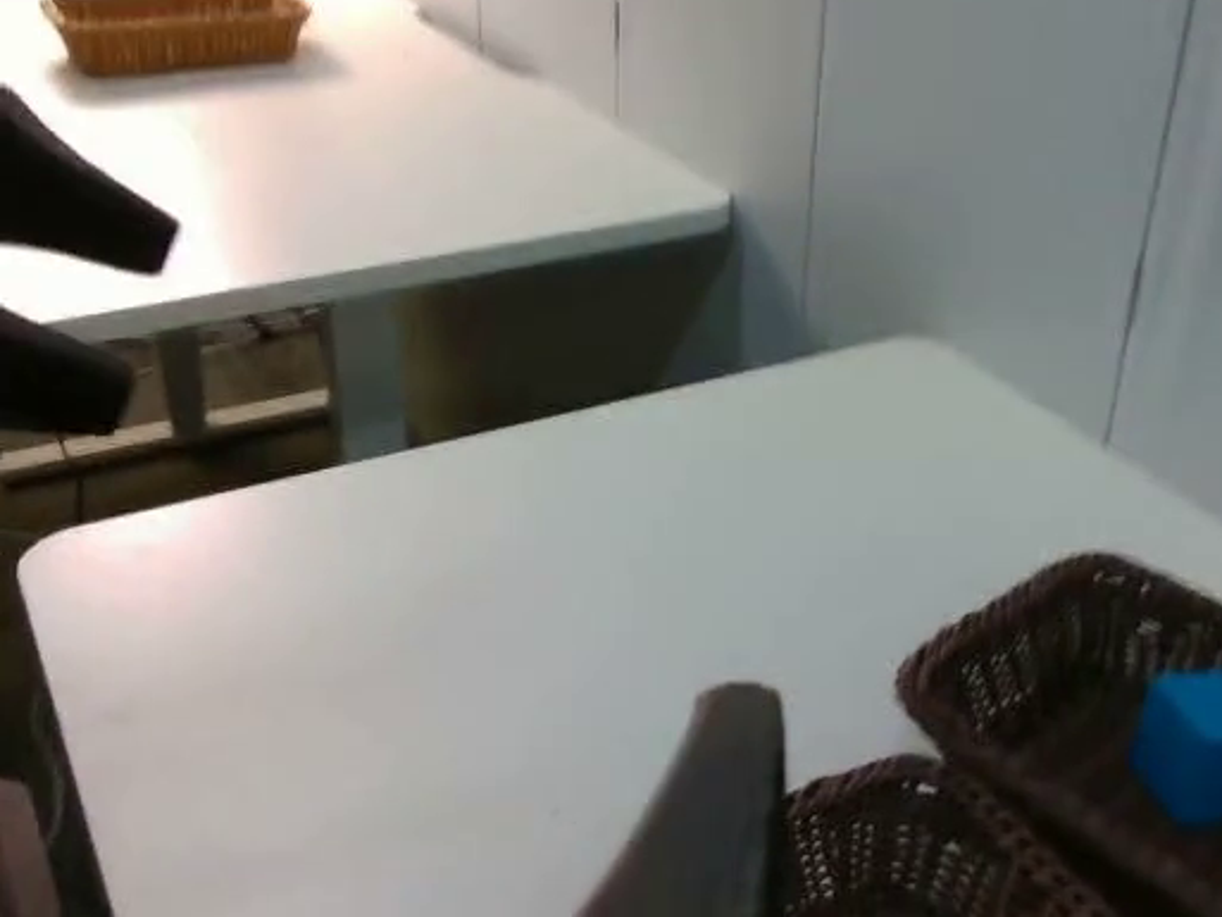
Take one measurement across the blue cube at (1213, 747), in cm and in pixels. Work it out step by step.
Real size: about 7.2 cm
Endpoints: (1213, 670), (1213, 825)
Size in pixels = 825 - 670 = 155 px
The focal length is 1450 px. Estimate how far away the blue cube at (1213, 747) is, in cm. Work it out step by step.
Depth = focal length * real size / size in pixels = 1450 * 7.2 / 155 = 67.4 cm
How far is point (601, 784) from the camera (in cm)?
71.3
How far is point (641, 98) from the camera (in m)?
1.533
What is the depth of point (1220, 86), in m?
0.892
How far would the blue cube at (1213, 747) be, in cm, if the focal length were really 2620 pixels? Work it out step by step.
Depth = focal length * real size / size in pixels = 2620 * 7.2 / 155 = 121.7 cm
